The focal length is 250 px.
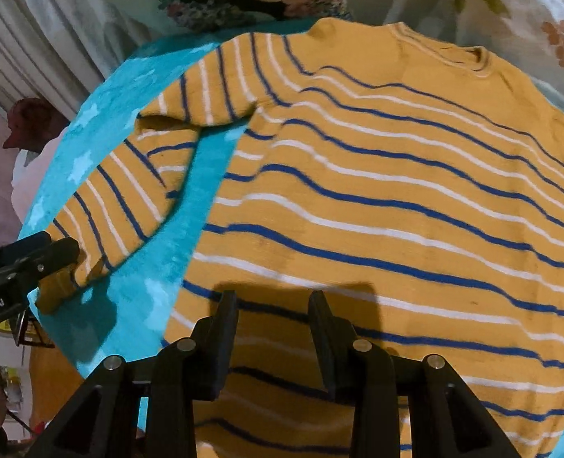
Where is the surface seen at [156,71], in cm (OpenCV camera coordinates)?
(-17.8, -22.9, 28.0)

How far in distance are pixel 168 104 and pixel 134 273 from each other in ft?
0.474

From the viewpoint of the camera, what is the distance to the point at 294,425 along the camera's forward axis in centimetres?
10.1

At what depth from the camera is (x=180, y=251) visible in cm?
16.8

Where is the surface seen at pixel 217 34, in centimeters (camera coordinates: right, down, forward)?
(-9.3, -29.1, 28.5)

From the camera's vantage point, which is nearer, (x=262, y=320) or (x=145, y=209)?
(x=262, y=320)

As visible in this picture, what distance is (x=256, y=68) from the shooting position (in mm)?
206

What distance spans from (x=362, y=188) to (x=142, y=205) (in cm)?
16.1

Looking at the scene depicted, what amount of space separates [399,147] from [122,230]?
0.704 feet

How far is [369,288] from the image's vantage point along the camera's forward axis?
12.5 centimetres

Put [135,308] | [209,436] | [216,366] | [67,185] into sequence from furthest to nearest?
[67,185] > [135,308] > [209,436] > [216,366]

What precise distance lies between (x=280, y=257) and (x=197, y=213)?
76 millimetres

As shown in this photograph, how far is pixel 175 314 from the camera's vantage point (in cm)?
14.3

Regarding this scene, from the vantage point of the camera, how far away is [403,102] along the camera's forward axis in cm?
16.4

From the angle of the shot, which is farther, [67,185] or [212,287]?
[67,185]

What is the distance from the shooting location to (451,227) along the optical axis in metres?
0.126

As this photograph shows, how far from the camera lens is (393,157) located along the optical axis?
14.9 cm

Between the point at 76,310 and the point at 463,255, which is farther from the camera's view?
the point at 76,310

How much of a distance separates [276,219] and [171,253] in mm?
83

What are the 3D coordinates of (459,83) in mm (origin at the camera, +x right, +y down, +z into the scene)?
(178, -143, 172)

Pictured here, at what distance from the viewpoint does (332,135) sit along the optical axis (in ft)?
0.521

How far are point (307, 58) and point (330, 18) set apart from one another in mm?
101

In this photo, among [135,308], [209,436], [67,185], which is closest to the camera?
[209,436]
